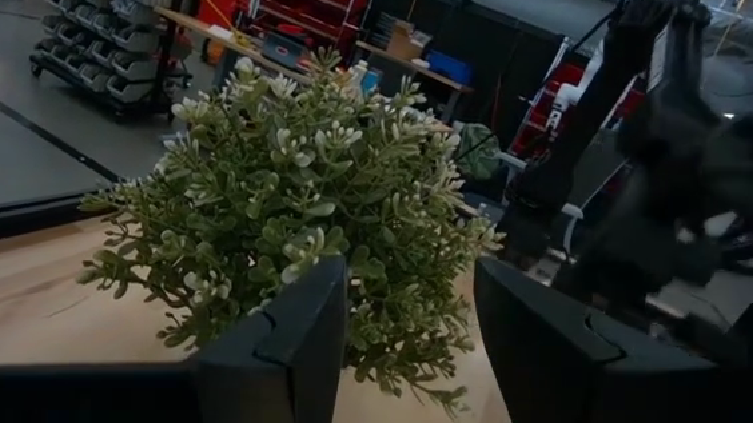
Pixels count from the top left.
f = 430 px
* **in-plane offset from the tool axis to the plant:** 3.7 centimeters left and 0.6 centimeters up
* **forward reach from the gripper tips to the plant:** 7.5 centimeters
